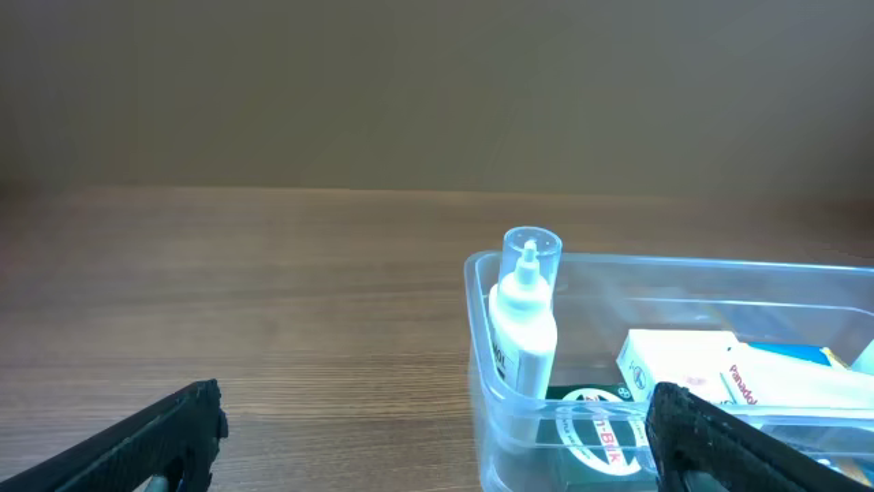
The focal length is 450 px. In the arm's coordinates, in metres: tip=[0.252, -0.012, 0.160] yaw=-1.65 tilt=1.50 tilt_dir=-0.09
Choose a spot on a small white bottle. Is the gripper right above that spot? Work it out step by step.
Small white bottle: pixel (520, 295)
Going straight down, the gripper lands: below the image
Error right in the image ≈ 0.047 m
Error up in the image ≈ 0.119 m
Image right, in the arm's axes = (cos(yaw), sin(yaw)) = (cos(-1.65), sin(-1.65)) = (-0.079, -0.997)
Image up, in the arm's axes = (-sin(yaw), cos(yaw)) = (0.997, -0.079)
Move = error right · image right + error up · image up = 0.047 · (-0.079, -0.997) + 0.119 · (0.997, -0.079) = (0.115, -0.056) m
New position = tip + move = (0.252, -0.012) + (0.115, -0.056) = (0.367, -0.068) m
Length of the move = √(0.115² + (-0.056)²) = 0.128 m
Lined up (within 0.02 m)? 0.128 ≥ 0.02, so no
